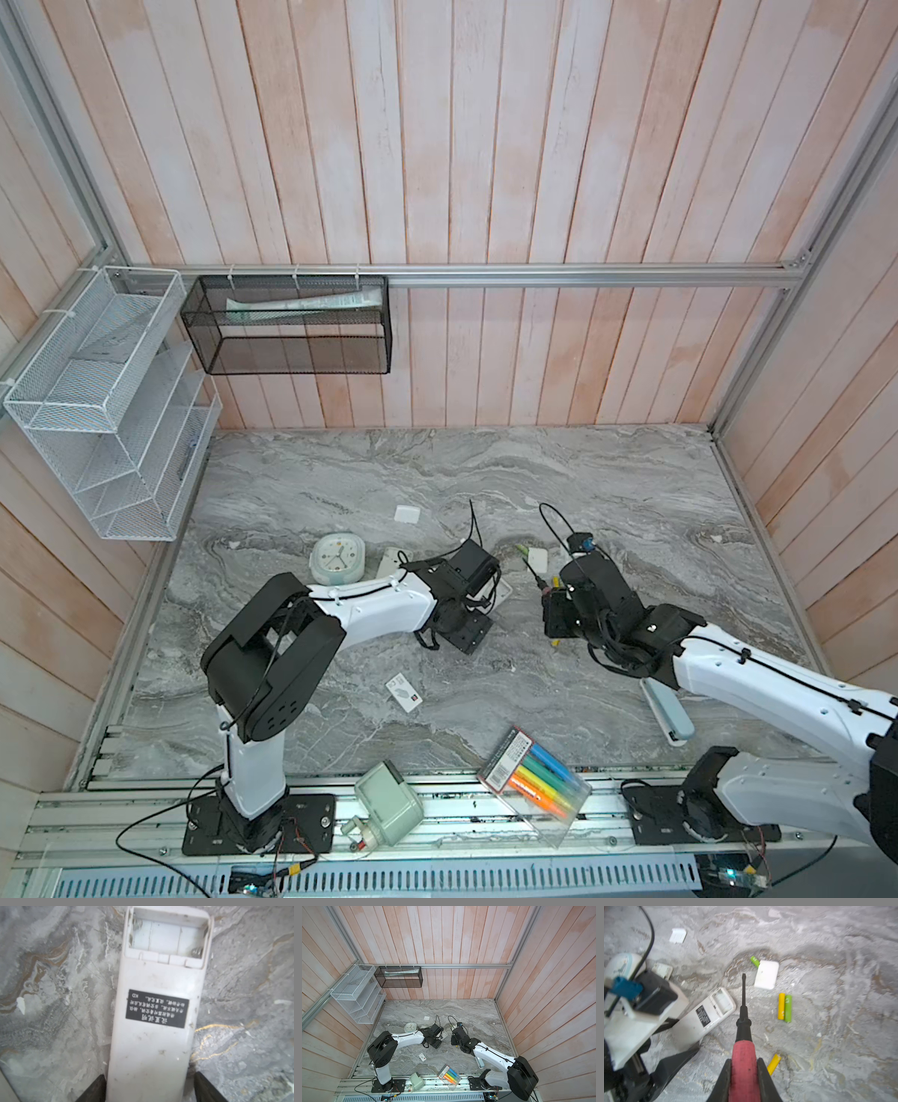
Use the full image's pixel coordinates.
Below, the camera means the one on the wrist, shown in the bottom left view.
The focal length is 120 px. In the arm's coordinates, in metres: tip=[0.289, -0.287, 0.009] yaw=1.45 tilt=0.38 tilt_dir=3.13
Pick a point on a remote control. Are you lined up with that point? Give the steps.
Remote control: at (154, 1034)
Going straight down, the gripper lands at: (148, 1081)
Offset right in the image ~ 0.004 m
Offset up in the image ~ 0.038 m
Image right, in the arm's axes = (cos(yaw), sin(yaw)) = (cos(1.45), sin(1.45)) = (0.121, 0.993)
Image up, in the arm's axes = (-sin(yaw), cos(yaw)) = (-0.993, 0.121)
Move = offset right * image right + offset up * image up = 0.004 * (0.121, 0.993) + 0.038 * (-0.993, 0.121) = (-0.037, 0.009) m
New position = tip + move = (0.289, -0.287) + (-0.037, 0.009) = (0.252, -0.278) m
Distance to move = sqrt((-0.037)**2 + 0.009**2) = 0.038 m
Lined up (within 0.02 m)? 0.038 >= 0.02, so no
